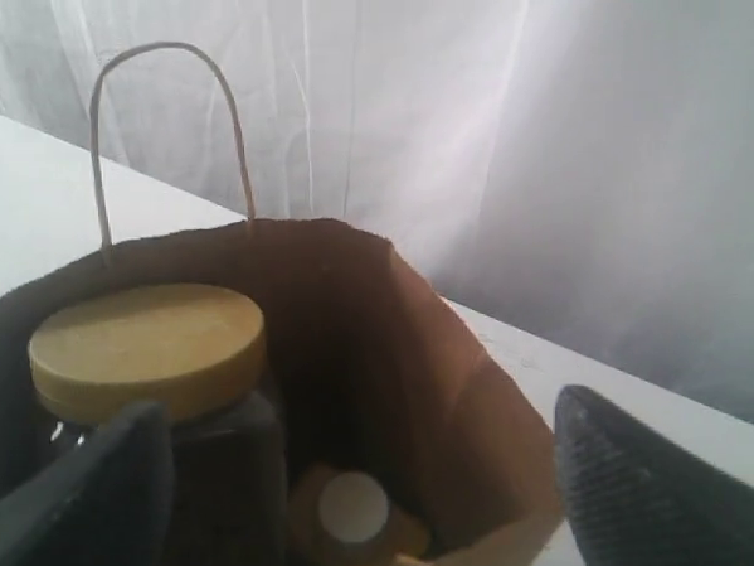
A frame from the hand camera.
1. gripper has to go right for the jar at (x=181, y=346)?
No.
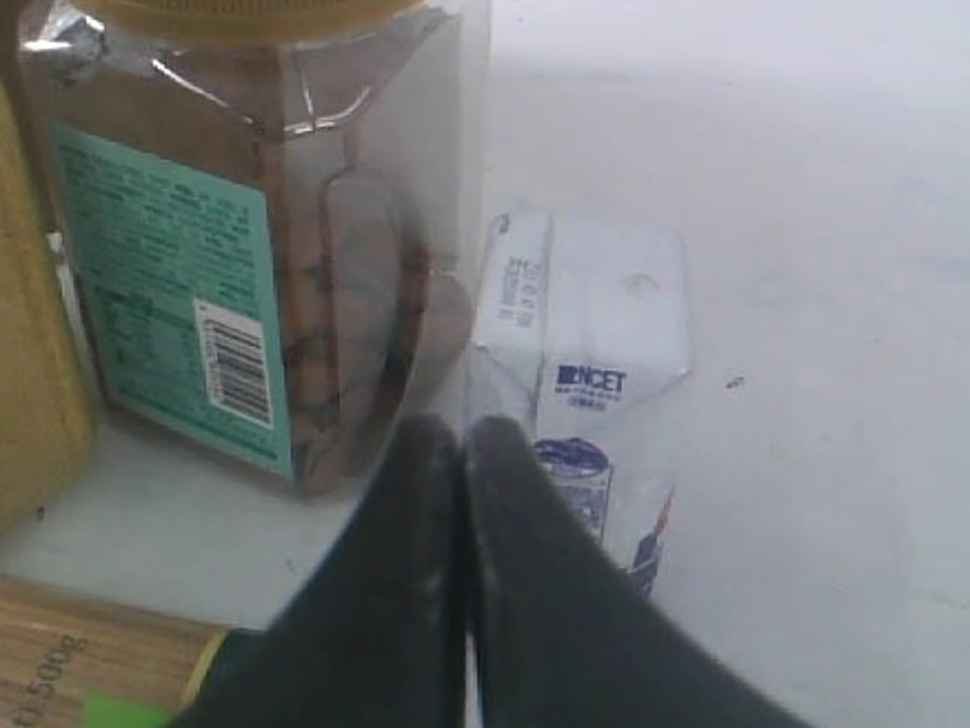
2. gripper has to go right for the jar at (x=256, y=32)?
No.
